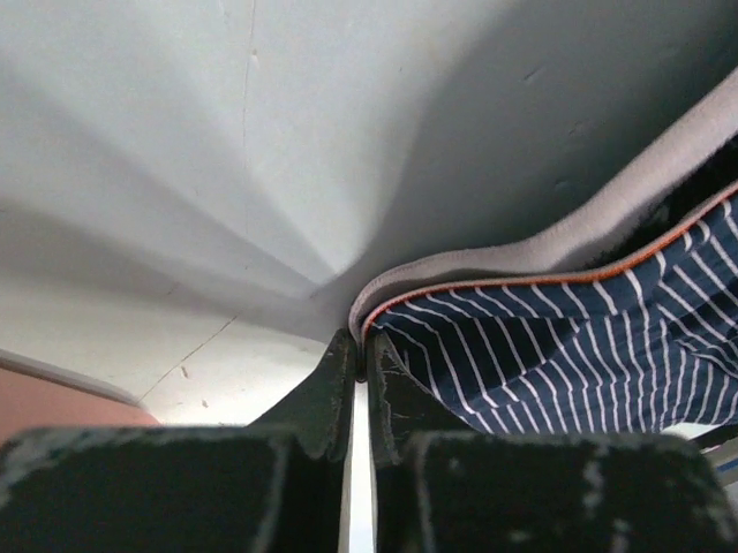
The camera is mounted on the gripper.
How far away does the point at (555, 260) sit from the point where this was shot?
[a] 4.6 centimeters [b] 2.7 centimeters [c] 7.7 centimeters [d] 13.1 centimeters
[d] 13.1 centimeters

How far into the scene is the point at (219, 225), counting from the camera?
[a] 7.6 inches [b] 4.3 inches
[b] 4.3 inches

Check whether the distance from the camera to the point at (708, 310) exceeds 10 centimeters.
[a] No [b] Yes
[b] Yes

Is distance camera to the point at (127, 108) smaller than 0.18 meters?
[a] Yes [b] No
[a] Yes

